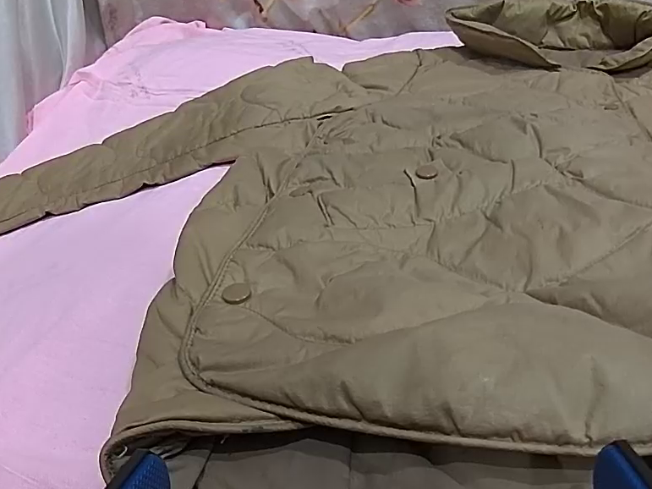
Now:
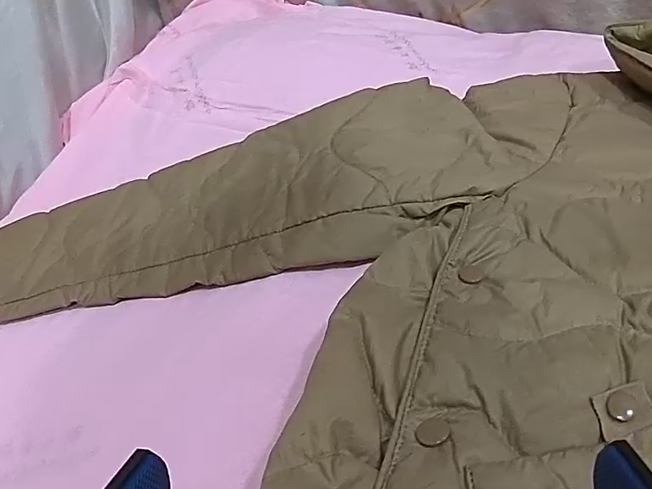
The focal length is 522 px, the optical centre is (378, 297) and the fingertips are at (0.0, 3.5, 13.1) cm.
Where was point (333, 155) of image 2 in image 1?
[242, 100]
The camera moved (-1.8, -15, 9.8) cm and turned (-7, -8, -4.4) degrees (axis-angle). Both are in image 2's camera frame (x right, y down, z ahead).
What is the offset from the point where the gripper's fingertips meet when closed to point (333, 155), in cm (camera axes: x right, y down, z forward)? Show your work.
In image 1: (242, 100)
Lens distortion: too large to triangulate
Estimated depth ≈ 34.3 cm
Right of the camera ≈ -3.1 cm
Down from the camera ≈ -9.6 cm
Offset = (right, down, depth) − fingertips = (-3.1, -9.6, 34.3) − (0.0, 3.5, 13.1) = (-3.1, -13.1, 21.2) cm
If I closed now, would that point be between the fingertips? no
